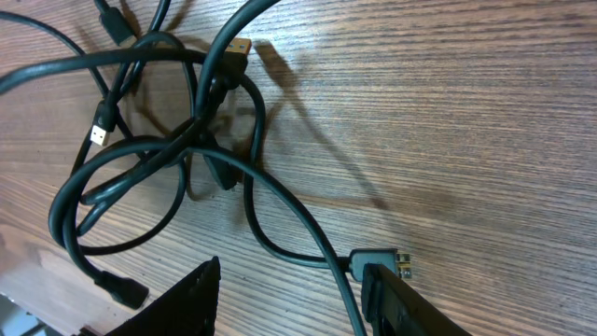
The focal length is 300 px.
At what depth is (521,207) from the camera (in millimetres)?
132

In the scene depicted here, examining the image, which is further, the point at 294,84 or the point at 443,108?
the point at 294,84

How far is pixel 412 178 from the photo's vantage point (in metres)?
0.15

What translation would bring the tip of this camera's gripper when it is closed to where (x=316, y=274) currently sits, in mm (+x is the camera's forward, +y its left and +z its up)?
(104, -14, -36)

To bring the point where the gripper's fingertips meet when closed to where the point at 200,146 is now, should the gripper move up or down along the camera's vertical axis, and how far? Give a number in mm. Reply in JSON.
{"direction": "up", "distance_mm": 46}

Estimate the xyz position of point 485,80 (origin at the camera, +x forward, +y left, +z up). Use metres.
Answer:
(0.124, -0.079, 0.036)

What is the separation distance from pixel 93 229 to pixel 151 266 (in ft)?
0.31

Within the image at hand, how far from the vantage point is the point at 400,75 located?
139mm

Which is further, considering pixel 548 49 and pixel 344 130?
pixel 344 130

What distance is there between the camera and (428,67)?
133 millimetres

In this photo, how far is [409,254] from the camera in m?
0.16

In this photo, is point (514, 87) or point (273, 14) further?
point (273, 14)

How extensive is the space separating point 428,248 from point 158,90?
20.4 cm

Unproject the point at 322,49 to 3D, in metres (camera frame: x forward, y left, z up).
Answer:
(0.153, -0.013, 0.059)

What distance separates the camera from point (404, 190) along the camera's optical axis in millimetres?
154

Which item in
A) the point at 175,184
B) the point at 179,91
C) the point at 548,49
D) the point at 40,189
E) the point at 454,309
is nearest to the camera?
the point at 548,49

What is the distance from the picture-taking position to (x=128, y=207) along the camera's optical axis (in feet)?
0.93

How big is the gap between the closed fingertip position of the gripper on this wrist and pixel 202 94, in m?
0.09

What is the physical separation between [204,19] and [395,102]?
4.83 inches

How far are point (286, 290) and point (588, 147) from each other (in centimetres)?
18.3

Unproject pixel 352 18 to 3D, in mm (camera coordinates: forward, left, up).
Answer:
(141, -27, 70)

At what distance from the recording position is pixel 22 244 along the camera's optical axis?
18.03 inches

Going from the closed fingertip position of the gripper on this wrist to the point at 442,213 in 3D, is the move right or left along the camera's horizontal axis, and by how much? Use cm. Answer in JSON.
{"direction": "right", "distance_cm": 7.3}

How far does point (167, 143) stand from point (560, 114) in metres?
0.17

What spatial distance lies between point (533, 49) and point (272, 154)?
132 mm

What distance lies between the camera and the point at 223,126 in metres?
0.20

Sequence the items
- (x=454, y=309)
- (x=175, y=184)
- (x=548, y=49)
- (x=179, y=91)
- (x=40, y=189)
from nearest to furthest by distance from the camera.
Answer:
(x=548, y=49) < (x=454, y=309) < (x=179, y=91) < (x=175, y=184) < (x=40, y=189)
